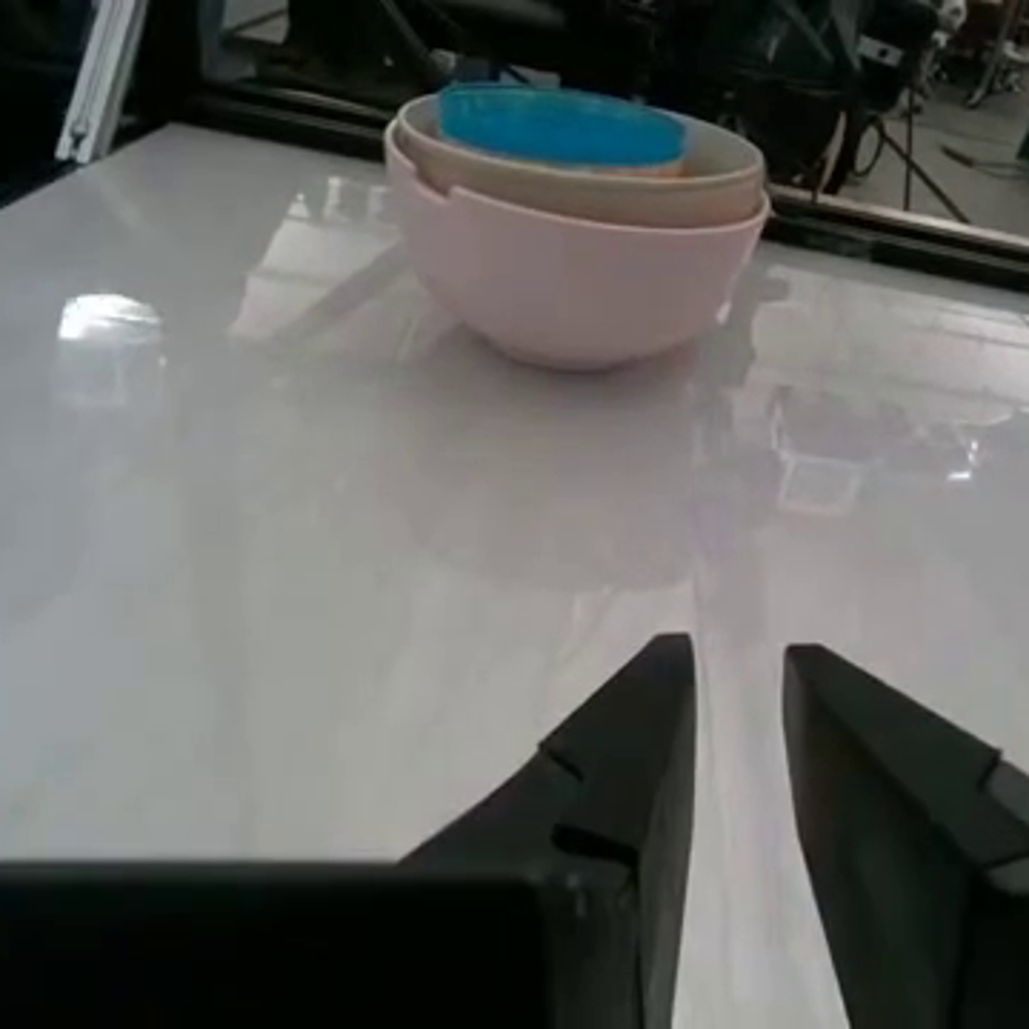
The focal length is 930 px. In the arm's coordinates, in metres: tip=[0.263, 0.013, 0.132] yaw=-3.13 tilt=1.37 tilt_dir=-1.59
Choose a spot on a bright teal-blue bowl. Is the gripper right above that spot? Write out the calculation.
Bright teal-blue bowl: pixel (558, 127)
Going straight down, the gripper lands: below the image
Offset right in the image ≈ -0.059 m
Offset up in the image ≈ 0.421 m
Image right, in the arm's axes = (cos(yaw), sin(yaw)) = (cos(-3.13), sin(-3.13)) = (-1.000, -0.012)
Image up, in the arm's axes = (-sin(yaw), cos(yaw)) = (0.012, -1.000)
Move = offset right × image right + offset up × image up = -0.059 × (-1.000, -0.012) + 0.421 × (0.012, -1.000) = (0.064, -0.420) m
Target = tip + move = (0.263, 0.013) + (0.064, -0.420) = (0.327, -0.407) m
Distance to move = √(0.064² + (-0.420)²) = 0.425 m
Lined up (within 0.02 m)? 0.425 ≥ 0.02, so no
